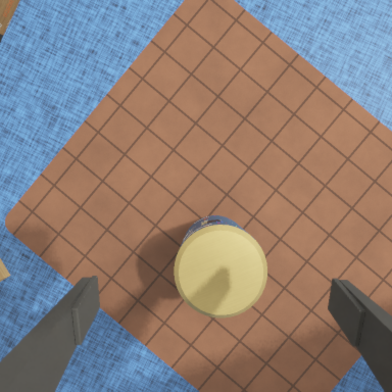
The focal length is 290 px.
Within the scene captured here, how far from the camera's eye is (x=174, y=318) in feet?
1.111

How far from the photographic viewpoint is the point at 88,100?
1.121ft

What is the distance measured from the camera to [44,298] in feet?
1.130

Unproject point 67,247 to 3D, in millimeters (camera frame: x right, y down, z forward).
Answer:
(-149, 60, 341)

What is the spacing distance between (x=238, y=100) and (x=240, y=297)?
21.8 cm

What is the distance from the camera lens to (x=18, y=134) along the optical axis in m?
0.344

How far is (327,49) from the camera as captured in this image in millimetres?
335

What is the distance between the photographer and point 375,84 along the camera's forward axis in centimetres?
33.4

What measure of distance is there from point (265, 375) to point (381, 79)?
1.203 ft

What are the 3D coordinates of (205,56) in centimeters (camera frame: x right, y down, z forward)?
(1.1, -16.0, 33.6)

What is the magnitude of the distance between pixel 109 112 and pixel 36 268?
0.657ft

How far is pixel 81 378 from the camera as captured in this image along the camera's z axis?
0.344 m

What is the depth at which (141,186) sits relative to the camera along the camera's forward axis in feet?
1.111

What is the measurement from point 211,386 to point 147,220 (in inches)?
8.12

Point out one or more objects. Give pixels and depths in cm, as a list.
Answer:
- can [220, 268]: 22.7 cm
